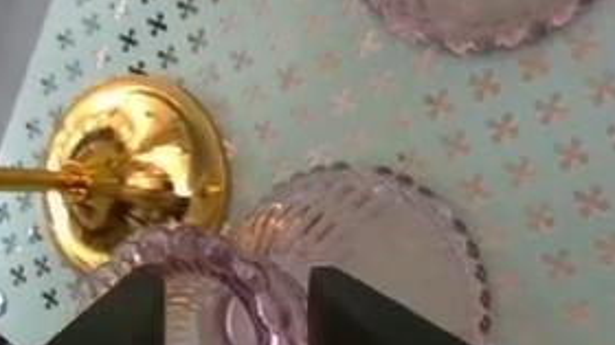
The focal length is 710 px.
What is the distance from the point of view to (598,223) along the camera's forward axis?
177 mm

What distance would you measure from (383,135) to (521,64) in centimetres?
3.7

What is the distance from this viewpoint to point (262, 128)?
0.209 meters

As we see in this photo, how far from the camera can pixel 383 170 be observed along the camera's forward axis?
0.194m

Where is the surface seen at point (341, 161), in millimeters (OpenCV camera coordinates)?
(8, -3, 199)

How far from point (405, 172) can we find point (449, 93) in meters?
0.023

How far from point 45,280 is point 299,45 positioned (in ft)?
0.411

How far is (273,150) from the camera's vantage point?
0.207 metres

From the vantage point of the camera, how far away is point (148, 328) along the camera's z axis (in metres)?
0.082

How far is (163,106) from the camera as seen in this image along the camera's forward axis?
0.706 ft

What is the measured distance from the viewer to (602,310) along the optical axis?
176mm

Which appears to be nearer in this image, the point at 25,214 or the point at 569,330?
the point at 569,330

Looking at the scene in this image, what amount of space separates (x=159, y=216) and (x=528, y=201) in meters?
0.100

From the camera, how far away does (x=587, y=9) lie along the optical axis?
0.588ft

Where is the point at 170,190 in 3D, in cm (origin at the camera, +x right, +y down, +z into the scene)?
(-4.1, 0.5, 20.8)

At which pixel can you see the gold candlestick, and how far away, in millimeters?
(126, 170), 211 millimeters
